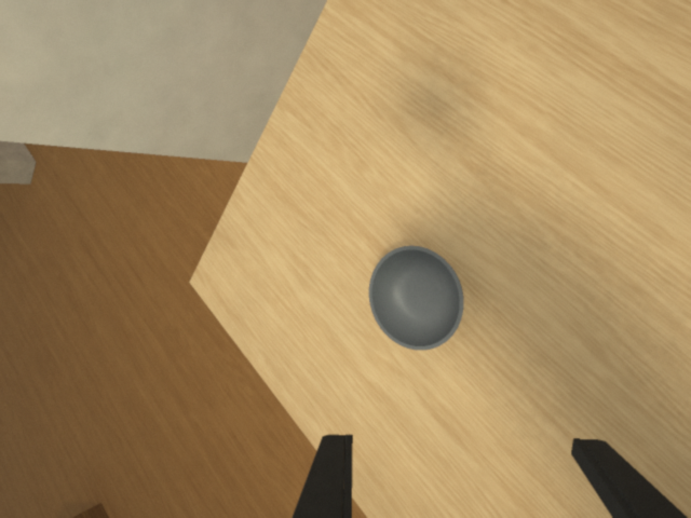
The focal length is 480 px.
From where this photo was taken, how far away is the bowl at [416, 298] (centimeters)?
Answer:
Close to 37.6 centimeters.
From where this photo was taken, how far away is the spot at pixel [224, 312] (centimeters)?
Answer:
Close to 52.0 centimeters.
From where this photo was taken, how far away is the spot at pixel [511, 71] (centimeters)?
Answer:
Close to 32.2 centimeters.
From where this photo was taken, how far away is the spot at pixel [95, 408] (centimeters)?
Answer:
Close to 231.9 centimeters.
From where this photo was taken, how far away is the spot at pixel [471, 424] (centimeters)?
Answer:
Close to 36.3 centimeters.
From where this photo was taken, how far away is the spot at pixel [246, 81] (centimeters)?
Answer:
Close to 78.0 centimeters.
